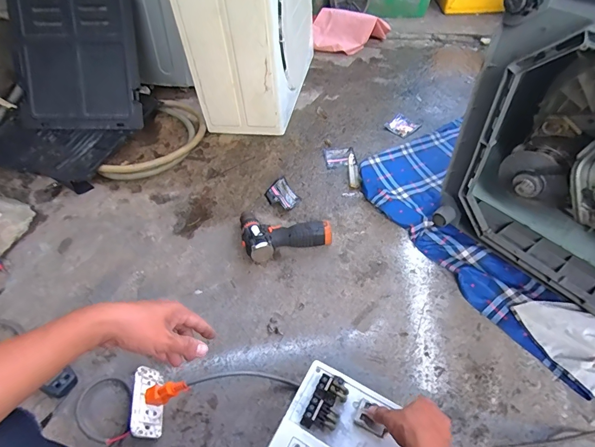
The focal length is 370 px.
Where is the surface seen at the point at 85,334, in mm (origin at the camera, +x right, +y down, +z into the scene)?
(-219, 114, 377)

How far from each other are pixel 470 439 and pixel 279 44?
0.981 metres

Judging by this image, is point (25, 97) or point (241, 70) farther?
point (25, 97)

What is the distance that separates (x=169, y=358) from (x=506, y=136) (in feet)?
3.127

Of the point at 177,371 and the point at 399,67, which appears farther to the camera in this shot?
the point at 399,67

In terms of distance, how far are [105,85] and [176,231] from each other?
26.31 inches

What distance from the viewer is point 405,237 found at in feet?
2.857

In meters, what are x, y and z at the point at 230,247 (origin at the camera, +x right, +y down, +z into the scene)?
(-0.158, 0.057, 0.869)

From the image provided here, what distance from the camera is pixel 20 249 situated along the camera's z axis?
3.017 ft

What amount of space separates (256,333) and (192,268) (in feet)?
0.735

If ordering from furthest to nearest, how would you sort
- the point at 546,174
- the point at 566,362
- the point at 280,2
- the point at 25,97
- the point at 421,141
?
1. the point at 25,97
2. the point at 421,141
3. the point at 280,2
4. the point at 546,174
5. the point at 566,362

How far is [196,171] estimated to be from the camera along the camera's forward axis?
3.477ft

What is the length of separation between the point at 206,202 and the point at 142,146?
349 mm

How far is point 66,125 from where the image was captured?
1.131 m

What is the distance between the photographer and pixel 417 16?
1.683 m

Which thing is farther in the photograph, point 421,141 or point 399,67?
point 399,67

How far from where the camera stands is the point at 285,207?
941mm

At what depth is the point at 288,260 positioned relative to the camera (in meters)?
0.845

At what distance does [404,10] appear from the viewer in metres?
1.667

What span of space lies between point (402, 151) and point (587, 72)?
0.428m

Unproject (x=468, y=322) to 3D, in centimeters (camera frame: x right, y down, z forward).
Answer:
(34.0, 19.6, 72.8)

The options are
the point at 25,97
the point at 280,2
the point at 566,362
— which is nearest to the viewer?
the point at 566,362

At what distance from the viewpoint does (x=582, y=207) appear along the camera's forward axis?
0.661 metres
